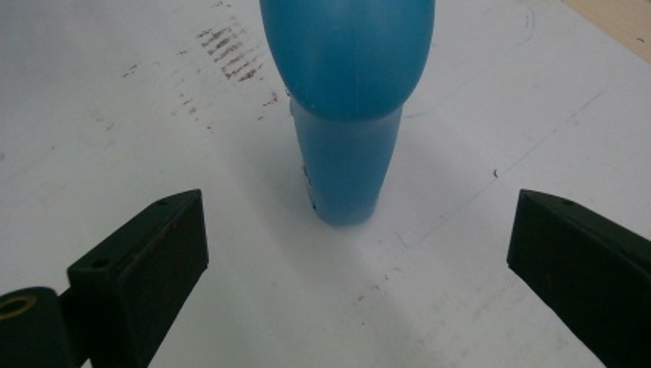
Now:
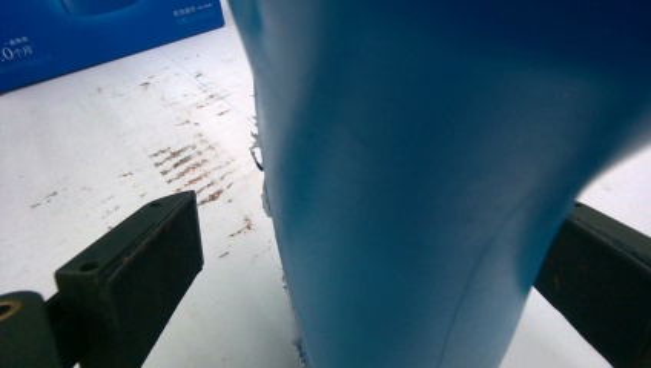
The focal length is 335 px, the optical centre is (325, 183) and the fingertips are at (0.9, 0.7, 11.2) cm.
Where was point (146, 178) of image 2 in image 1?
[198, 56]
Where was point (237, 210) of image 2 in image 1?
[267, 86]
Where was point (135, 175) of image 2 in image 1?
[189, 53]
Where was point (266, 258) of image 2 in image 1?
[287, 122]
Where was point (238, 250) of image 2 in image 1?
[269, 116]
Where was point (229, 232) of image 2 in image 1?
[262, 102]
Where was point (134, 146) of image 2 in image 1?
[184, 26]
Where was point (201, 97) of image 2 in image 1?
out of view
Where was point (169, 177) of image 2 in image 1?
[215, 56]
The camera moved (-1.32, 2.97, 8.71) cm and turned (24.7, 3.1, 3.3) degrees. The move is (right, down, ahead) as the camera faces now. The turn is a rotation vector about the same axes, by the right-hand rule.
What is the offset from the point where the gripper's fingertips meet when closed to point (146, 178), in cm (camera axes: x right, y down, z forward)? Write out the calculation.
In image 1: (198, 56)
Lens distortion: small
With the camera's turn undone = (198, 56) rotated by (-24.7, -3.1, -3.3) degrees = (182, 213)
Disparity in x = 182 - 146 = 36 px
Pixels from centre = 182 - 325 = -143 px
Depth = (focal length * move right - pixels from centre * move ahead) / disparity = (335 * (-1.32) - (-143) * 8.71) / 36 = (-442.2 - (-1245.53)) / 36 = 803.33 / 36 = 22.3 cm
Right of the camera = (x - centre x) * depth / focal length = (146 - 325) * 22.3 / 335 = -11.9 cm
Down from the camera = (y - centre y) * depth / focal length = (178 - 183) * 22.3 / 335 = -0.3 cm
From the fingertips = (right, down, depth) - fingertips = (-11.9, -0.3, 22.3) - (0.9, 0.7, 11.2) = (-12.8, -1.0, 11.1) cm
Between the fingers? no
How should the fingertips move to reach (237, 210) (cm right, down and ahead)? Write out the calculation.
In image 1: (267, 86)
Lens distortion: small
With the camera's turn undone = (267, 86) rotated by (-24.7, -3.1, -3.3) degrees = (248, 237)
Disparity in y = 237 - 210 = 27 px
Pixels from centre = 237 - 183 = 54 px
Depth = (focal length * move down - pixels from centre * move ahead) / disparity = (335 * 2.97 - 54 * 8.71) / 27 = (994.95 - 470.34) / 27 = 524.61 / 27 = 19.4 cm
Right of the camera = (x - centre x) * depth / focal length = (237 - 325) * 19.4 / 335 = -5.1 cm
Down from the camera = (y - centre y) * depth / focal length = (210 - 183) * 19.4 / 335 = 1.6 cm
From the fingertips = (right, down, depth) - fingertips = (-5.1, 1.6, 19.4) - (0.9, 0.7, 11.2) = (-6.0, 0.9, 8.2) cm
Between the fingers? no
